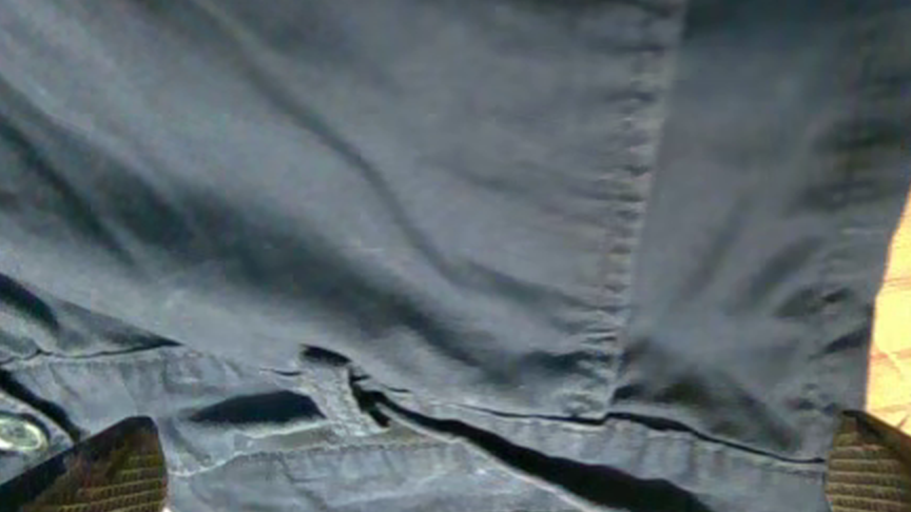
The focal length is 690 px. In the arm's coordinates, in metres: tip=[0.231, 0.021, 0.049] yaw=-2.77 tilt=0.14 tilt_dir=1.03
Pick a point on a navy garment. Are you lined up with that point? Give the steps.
Navy garment: at (372, 156)
Going straight down, the gripper lands at: (522, 241)
Offset right in the image: about -0.031 m
Offset up in the image: about 0.019 m
Image right, in the arm's axes = (cos(yaw), sin(yaw)) = (cos(-2.77), sin(-2.77)) = (-0.932, -0.363)
Image up, in the arm's axes = (-sin(yaw), cos(yaw)) = (0.363, -0.932)
Move = offset right * image right + offset up * image up = -0.031 * (-0.932, -0.363) + 0.019 * (0.363, -0.932) = (0.036, -0.006) m
Target = tip + move = (0.231, 0.021) + (0.036, -0.006) = (0.267, 0.015) m
Distance to move = sqrt(0.036^2 + (-0.006)^2) = 0.036 m
Lined up (within 0.02 m)? 0.036 >= 0.02, so no
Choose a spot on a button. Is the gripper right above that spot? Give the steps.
Button: at (15, 435)
Going straight down, the gripper lands at: (522, 241)
Offset right in the image: about -0.152 m
Offset up in the image: about -0.082 m
Image right, in the arm's axes = (cos(yaw), sin(yaw)) = (cos(-2.77), sin(-2.77)) = (-0.932, -0.363)
Image up, in the arm's axes = (-sin(yaw), cos(yaw)) = (0.363, -0.932)
Move = offset right * image right + offset up * image up = -0.152 * (-0.932, -0.363) + (-0.082) * (0.363, -0.932) = (0.112, 0.132) m
Target = tip + move = (0.231, 0.021) + (0.112, 0.132) = (0.343, 0.153) m
Distance to move = sqrt(0.112^2 + 0.132^2) = 0.173 m
Lined up (within 0.02 m)? 0.173 >= 0.02, so no
